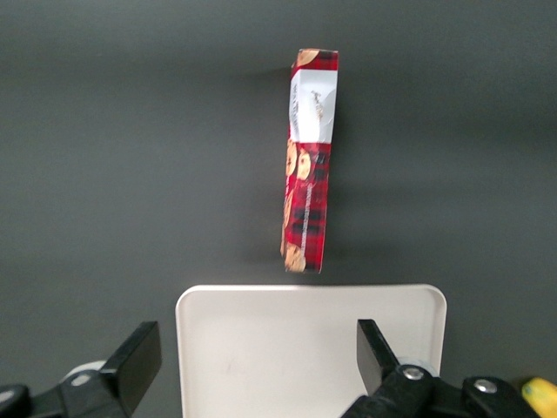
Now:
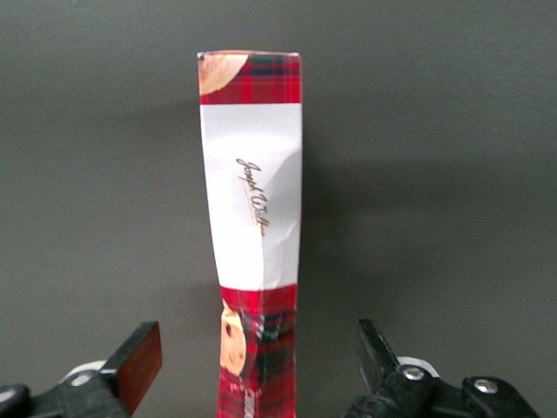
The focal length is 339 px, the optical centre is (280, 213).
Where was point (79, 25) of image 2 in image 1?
[226, 30]
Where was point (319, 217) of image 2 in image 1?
[334, 132]
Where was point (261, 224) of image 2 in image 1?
[319, 116]
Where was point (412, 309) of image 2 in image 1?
[378, 184]
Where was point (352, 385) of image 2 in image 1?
[345, 223]
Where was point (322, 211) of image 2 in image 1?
[335, 129]
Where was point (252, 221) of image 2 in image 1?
[316, 115]
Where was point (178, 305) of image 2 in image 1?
[261, 172]
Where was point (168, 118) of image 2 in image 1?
[265, 77]
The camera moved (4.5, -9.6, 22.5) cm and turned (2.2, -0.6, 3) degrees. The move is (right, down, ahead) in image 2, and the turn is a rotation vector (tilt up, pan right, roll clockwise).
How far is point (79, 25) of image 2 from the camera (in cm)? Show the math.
Match in image 1: (226, 30)
Lens distortion: small
With the camera's turn undone = (226, 30) rotated by (-2.2, 0.6, -3) degrees = (222, 50)
Shift in x = 222 - 79 = 143 px
Pixels from centre = 222 - 280 = -58 px
Depth = (focal length * move right - pixels from centre * move ahead) / shift = (339 * 4.5 - (-58) * 22.5) / 143 = (1525.5 - (-1305)) / 143 = 2830.5 / 143 = 19.8 cm
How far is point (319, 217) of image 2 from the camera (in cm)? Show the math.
Match in image 1: (334, 132)
Lens distortion: small
With the camera's turn undone = (334, 132) rotated by (-2.2, 0.6, -3) degrees = (333, 143)
Shift in y = 143 - 217 = -74 px
Pixels from centre = 143 - 213 = -70 px
Depth = (focal length * move down - pixels from centre * move ahead) / shift = (339 * (-9.6) - (-70) * 22.5) / (-74) = (-3254.4 - (-1575)) / (-74) = -1679.4 / (-74) = 22.7 cm
